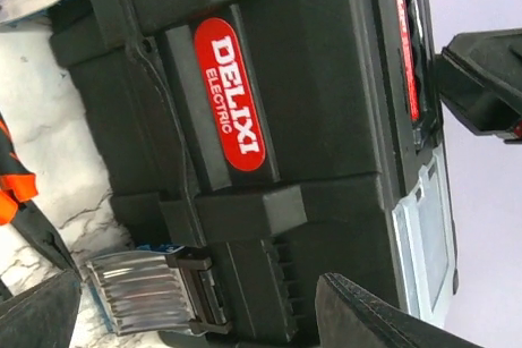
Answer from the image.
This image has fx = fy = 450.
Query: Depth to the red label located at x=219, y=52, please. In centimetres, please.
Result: 22.3 centimetres.
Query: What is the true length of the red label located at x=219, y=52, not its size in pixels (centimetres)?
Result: Estimated 7.9 centimetres.
